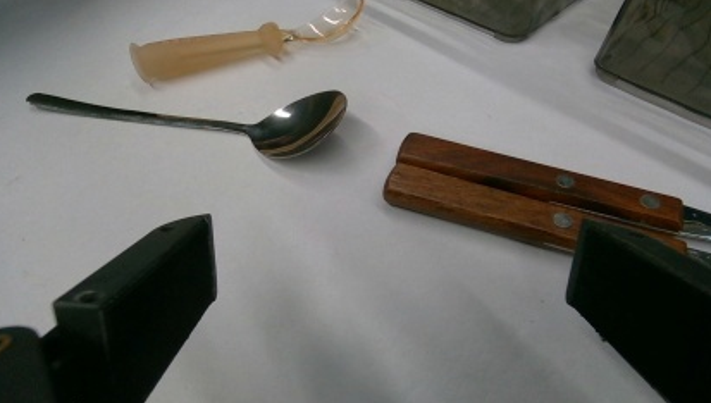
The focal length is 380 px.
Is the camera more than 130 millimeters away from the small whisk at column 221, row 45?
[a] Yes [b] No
a
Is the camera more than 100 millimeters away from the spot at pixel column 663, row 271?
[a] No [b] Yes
a
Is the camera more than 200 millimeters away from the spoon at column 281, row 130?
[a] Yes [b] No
b
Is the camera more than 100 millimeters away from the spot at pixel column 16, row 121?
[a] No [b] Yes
b
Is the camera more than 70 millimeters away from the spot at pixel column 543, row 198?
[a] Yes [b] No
a
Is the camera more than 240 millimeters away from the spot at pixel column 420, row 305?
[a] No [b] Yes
a
